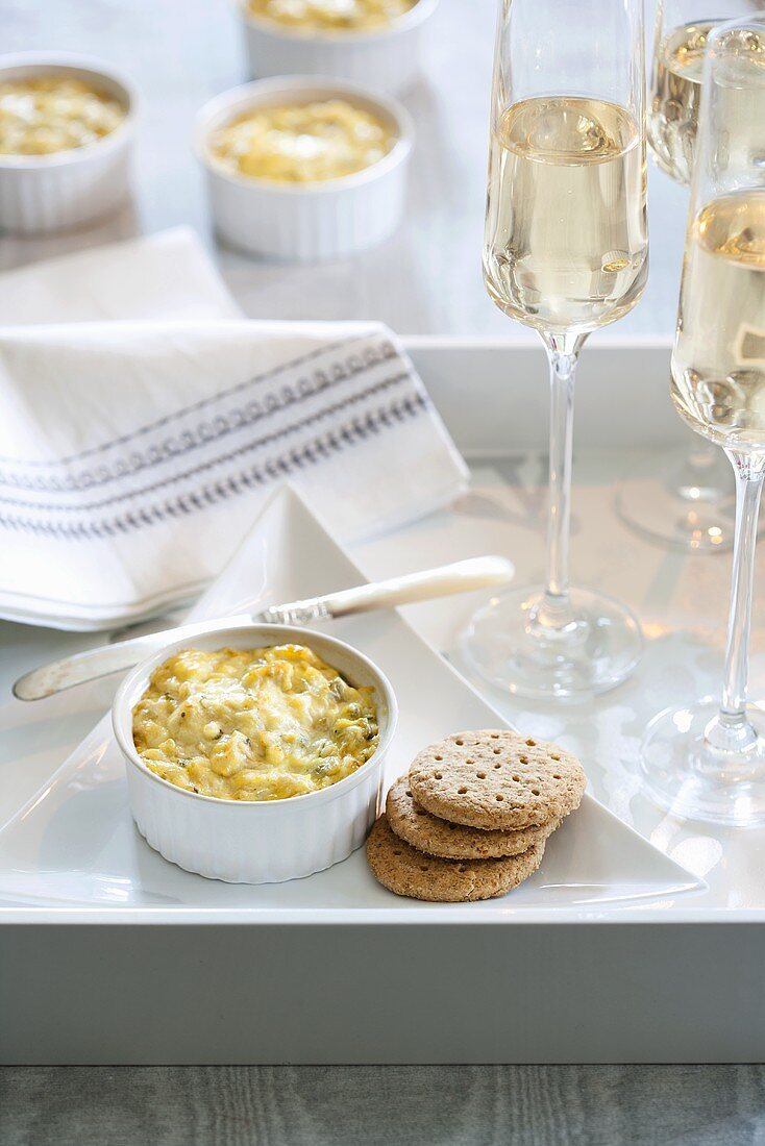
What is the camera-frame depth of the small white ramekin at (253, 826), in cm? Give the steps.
Edge pixels: (111, 718), (397, 718)
Physical size across the line of sight ≈ 9.3 cm
Apparent size = 397 − 111 = 286 px
Focal length ≈ 2980 px
Distance from the camera = focal length × physical size ÷ apparent size = 2980 × 9.3 ÷ 286 = 96.9 cm
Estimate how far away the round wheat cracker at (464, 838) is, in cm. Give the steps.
Edge pixels: (386, 796), (545, 842)
Physical size across the line of sight ≈ 5.3 cm
Apparent size = √((545 − 386)² + (842 − 796)²) = 166 px
Distance from the camera = focal length × physical size ÷ apparent size = 2980 × 5.3 ÷ 166 = 95.1 cm
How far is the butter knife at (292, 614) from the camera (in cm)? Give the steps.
Edge pixels: (12, 687), (510, 564)
Physical size across the line of sight ≈ 18.3 cm
Apparent size = √((510 − 12)² + (687 − 564)²) = 513 px
Distance from the camera = focal length × physical size ÷ apparent size = 2980 × 18.3 ÷ 513 = 106.3 cm
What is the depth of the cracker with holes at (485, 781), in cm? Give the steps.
Edge pixels: (407, 777), (585, 777)
Physical size across the line of sight ≈ 5.8 cm
Apparent size = 585 − 407 = 178 px
Distance from the camera = focal length × physical size ÷ apparent size = 2980 × 5.8 ÷ 178 = 97.1 cm
